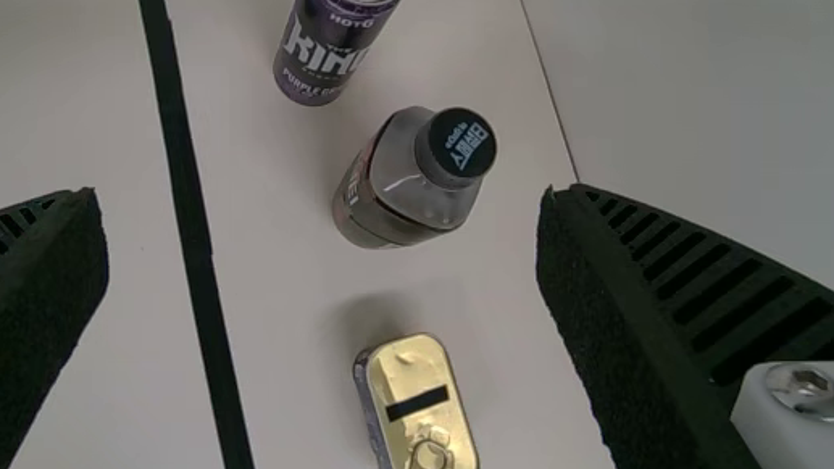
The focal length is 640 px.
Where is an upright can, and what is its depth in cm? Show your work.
Position in the image: (337, 20)
Opposite edges: (294, 0), (381, 29)
Span in the image = sqrt((381 - 294)^2 + (29 - 0)^2) = 92 px
Physical span: about 5.5 cm
Depth = focal length * physical span / span in the image = 640 * 5.5 / 92 = 38.3 cm
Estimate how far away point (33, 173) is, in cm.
41.6
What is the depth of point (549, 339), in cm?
48.7
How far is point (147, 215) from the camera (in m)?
0.430
